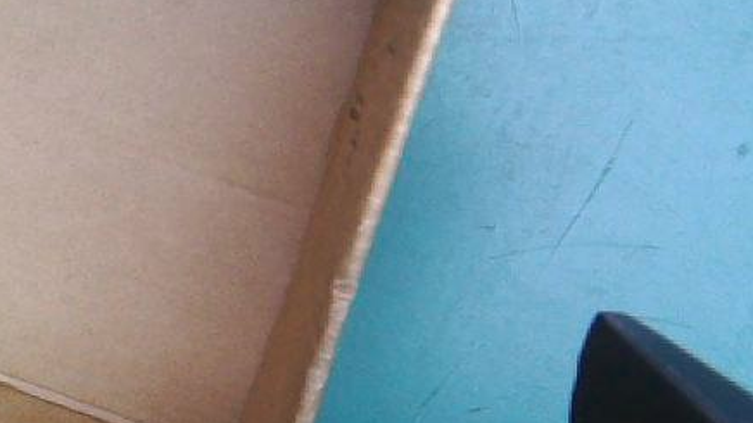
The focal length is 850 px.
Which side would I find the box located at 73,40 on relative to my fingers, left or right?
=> Left.
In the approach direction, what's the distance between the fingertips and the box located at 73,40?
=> 14.9 centimetres.
